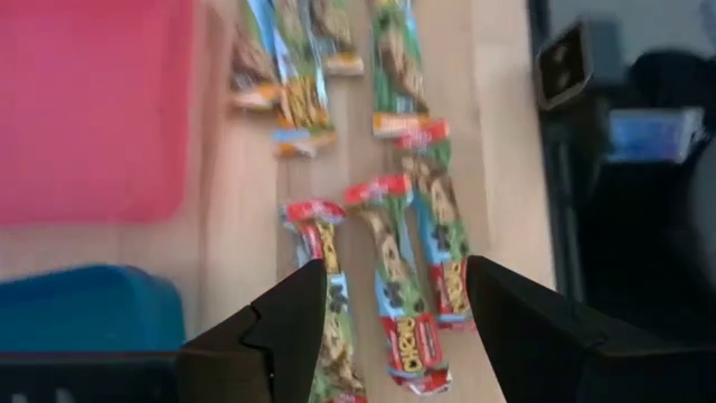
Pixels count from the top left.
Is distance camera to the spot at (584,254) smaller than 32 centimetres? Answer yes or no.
yes
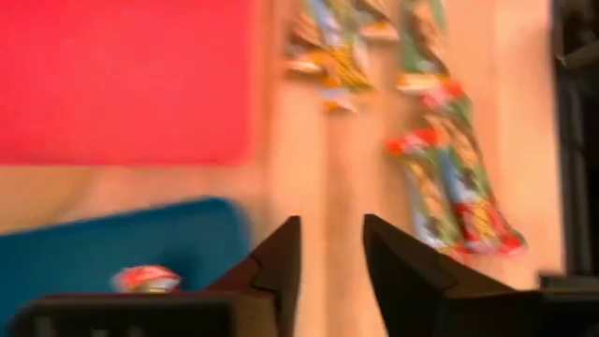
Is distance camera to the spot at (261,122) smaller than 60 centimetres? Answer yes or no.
yes
